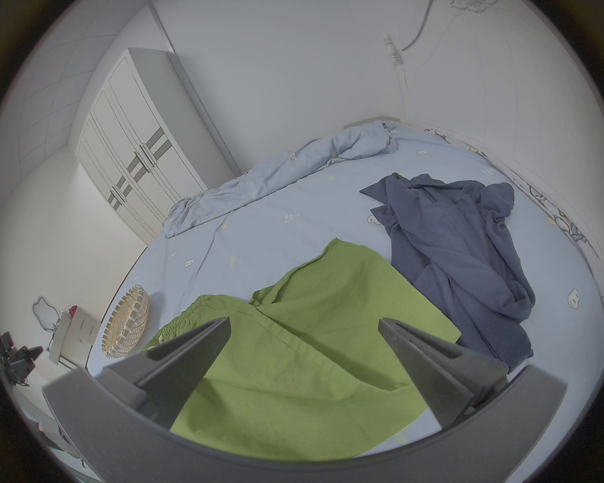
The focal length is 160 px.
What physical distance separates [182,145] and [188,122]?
28.9 cm

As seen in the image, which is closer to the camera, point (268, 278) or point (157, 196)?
point (268, 278)

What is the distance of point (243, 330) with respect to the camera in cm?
22.1

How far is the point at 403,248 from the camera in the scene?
0.249m

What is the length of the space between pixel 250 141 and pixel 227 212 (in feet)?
3.562

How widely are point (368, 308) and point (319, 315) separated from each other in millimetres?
66

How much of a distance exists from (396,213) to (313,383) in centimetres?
30.7

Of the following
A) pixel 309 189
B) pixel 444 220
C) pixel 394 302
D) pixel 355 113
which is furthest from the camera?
pixel 355 113

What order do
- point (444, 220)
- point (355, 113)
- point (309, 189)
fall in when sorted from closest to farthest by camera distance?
point (444, 220) → point (309, 189) → point (355, 113)

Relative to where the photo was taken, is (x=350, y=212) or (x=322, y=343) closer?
(x=322, y=343)

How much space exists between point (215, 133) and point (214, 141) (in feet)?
0.241

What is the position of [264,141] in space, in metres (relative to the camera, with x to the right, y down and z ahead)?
(-0.354, -0.944, 1.370)

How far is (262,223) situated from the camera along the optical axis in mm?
490

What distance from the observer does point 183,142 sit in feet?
3.164

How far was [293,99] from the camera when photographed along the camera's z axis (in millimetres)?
1109

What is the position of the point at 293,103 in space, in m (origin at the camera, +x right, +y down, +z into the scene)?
(-0.068, -1.172, 1.135)

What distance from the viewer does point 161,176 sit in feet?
3.532

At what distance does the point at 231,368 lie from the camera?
0.589 ft

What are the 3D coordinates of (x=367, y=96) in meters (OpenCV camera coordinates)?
(0.559, -1.241, 1.048)

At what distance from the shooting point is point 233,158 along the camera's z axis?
4.846 feet

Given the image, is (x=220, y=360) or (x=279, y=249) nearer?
(x=220, y=360)

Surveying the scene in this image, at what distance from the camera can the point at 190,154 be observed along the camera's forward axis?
102.8 centimetres

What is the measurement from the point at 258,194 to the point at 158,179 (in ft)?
4.041
